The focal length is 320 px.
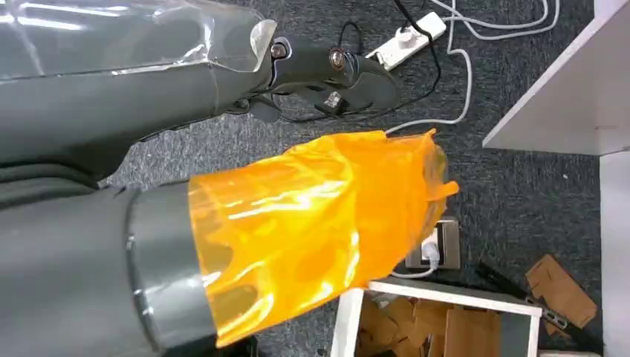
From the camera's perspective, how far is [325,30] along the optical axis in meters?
0.693

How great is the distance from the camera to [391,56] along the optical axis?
656 millimetres

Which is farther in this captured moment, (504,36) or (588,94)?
(504,36)

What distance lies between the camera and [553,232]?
0.630 meters

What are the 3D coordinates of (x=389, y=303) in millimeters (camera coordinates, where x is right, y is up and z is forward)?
(139, -228, 591)

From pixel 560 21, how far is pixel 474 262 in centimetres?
55.9

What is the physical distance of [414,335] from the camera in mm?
574

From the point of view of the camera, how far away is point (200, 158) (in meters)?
0.657

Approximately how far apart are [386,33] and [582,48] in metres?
0.464

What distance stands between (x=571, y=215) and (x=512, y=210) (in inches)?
4.61

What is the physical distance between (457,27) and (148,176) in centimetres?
71.8

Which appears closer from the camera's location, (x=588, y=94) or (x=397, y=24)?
(x=588, y=94)

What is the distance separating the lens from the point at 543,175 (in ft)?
2.115

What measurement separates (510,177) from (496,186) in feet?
0.115

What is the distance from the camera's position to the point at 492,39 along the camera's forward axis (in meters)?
0.686

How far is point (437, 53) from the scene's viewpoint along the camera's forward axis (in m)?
0.683

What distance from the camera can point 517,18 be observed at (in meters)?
0.695

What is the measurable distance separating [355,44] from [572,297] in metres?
0.661

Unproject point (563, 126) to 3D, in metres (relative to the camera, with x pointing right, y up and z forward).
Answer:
(0.382, 0.083, 0.490)

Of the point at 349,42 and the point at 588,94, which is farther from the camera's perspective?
the point at 349,42

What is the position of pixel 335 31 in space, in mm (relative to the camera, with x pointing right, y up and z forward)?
(46, 320, 693)
